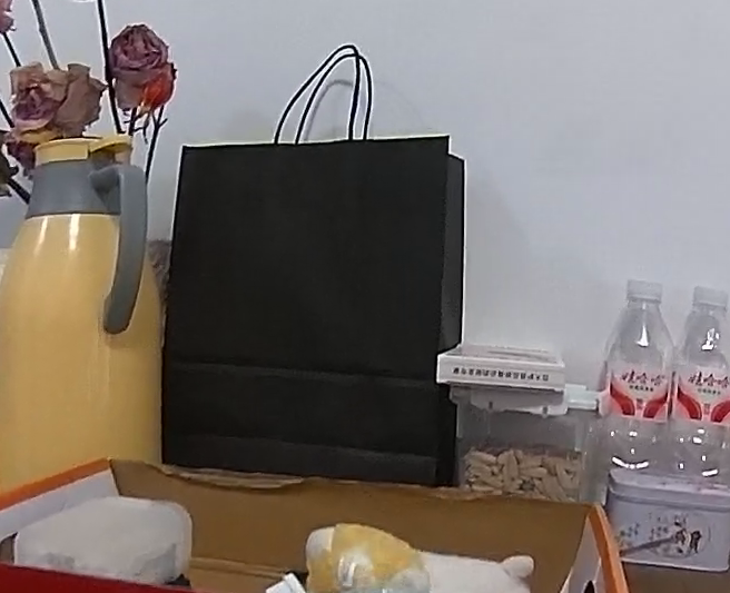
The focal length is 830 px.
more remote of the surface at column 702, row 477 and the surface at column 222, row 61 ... the surface at column 222, row 61
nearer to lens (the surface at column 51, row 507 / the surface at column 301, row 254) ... the surface at column 51, row 507
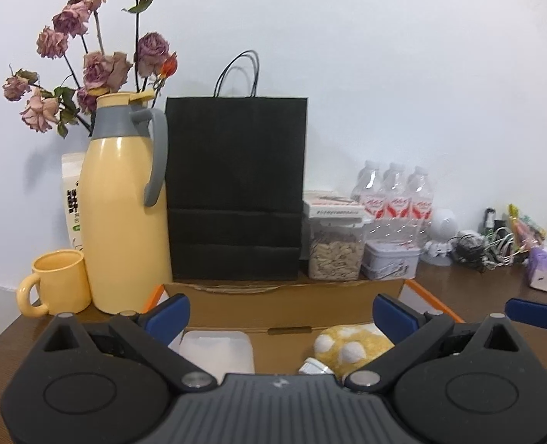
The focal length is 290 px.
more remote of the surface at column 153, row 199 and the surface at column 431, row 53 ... the surface at column 431, row 53
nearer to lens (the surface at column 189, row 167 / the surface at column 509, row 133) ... the surface at column 189, row 167
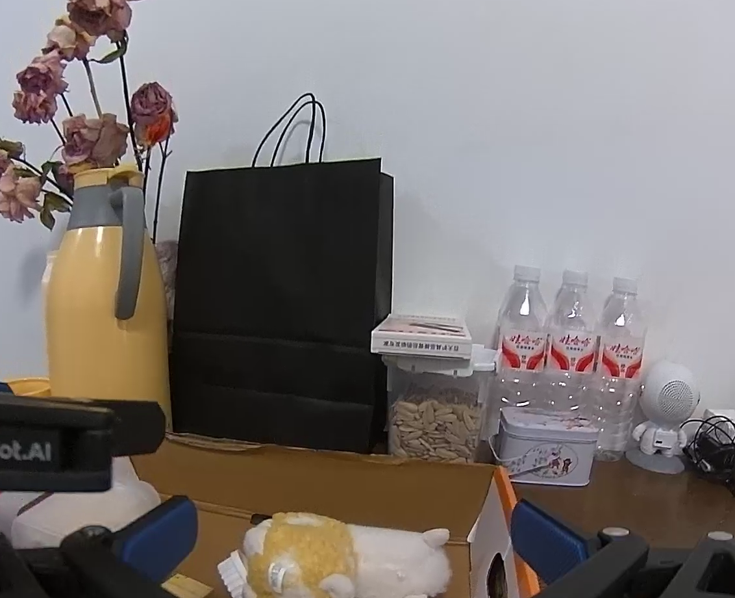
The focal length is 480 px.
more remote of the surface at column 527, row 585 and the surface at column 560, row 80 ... the surface at column 560, row 80
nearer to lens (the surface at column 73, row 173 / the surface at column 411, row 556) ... the surface at column 411, row 556
